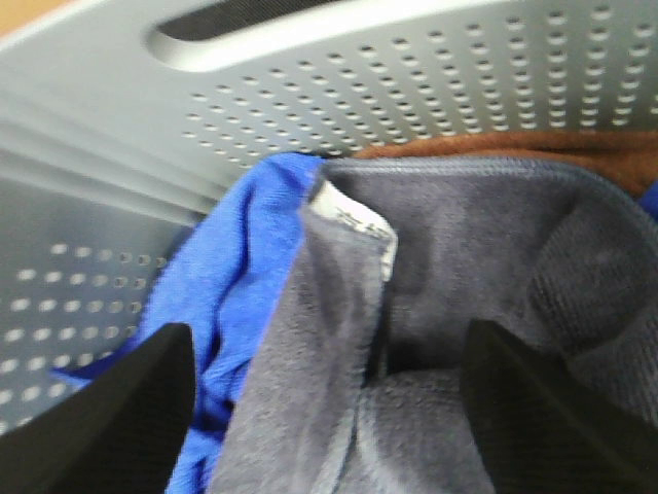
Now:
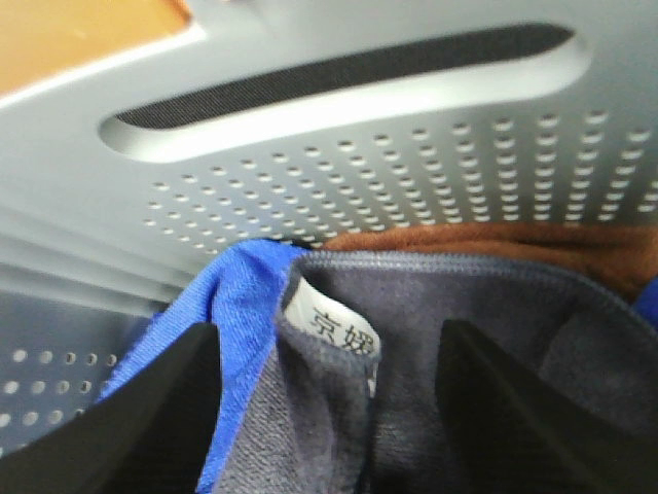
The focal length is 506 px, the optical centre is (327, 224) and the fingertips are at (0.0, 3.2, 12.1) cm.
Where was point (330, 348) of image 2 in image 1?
[349, 231]
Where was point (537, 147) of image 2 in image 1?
[548, 48]
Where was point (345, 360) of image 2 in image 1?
[363, 241]
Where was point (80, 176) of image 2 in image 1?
[127, 86]
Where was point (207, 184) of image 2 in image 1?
[240, 95]
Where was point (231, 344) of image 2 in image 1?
[265, 244]
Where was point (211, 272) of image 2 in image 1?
[246, 181]
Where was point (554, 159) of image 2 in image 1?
[565, 60]
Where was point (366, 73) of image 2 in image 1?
out of view
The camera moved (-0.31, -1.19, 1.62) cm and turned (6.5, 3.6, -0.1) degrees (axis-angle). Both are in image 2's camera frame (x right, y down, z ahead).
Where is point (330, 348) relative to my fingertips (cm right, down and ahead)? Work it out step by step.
Same point in image 1: (349, 231)
Lens distortion: small
Corrected for the turn = (349, 231) rotated by (-6.5, -3.6, 0.1) degrees = (317, 289)
Disparity in y = 289 - 348 = -59 px
Pixels from centre = 289 - 224 = 65 px
Depth = (focal length * move down - pixels from centre * move ahead) / disparity = (506 * (-1.19) - 65 * 1.62) / (-59) = (-602.14 - 105.3) / (-59) = -707.44 / (-59) = 12.0 cm
Right of the camera = (x - centre x) * depth / focal length = (330 - 327) * 12.0 / 506 = 0.1 cm
Down from the camera = (y - centre y) * depth / focal length = (348 - 224) * 12.0 / 506 = 2.9 cm
Offset = (right, down, depth) - fingertips = (0.1, 2.9, 12.0) - (0.0, 3.2, 12.1) = (0.1, -0.3, -0.1) cm
Between the fingers? yes
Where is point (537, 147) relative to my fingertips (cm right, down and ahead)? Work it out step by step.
Same point in image 1: (548, 48)
Lens distortion: small
Corrected for the turn = (548, 48) rotated by (-6.5, -3.6, 0.1) degrees = (505, 114)
Disparity in y = 114 - 147 = -33 px
Pixels from centre = 114 - 224 = -110 px
Depth = (focal length * move down - pixels from centre * move ahead) / disparity = (506 * (-1.19) - (-110) * 1.62) / (-33) = (-602.14 - (-178.2)) / (-33) = -423.94 / (-33) = 12.8 cm
Right of the camera = (x - centre x) * depth / focal length = (537 - 327) * 12.8 / 506 = 5.3 cm
Down from the camera = (y - centre y) * depth / focal length = (147 - 224) * 12.8 / 506 = -1.9 cm
Offset = (right, down, depth) - fingertips = (5.3, -1.9, 12.8) - (0.0, 3.2, 12.1) = (5.3, -5.1, 0.7) cm
Between the fingers? no
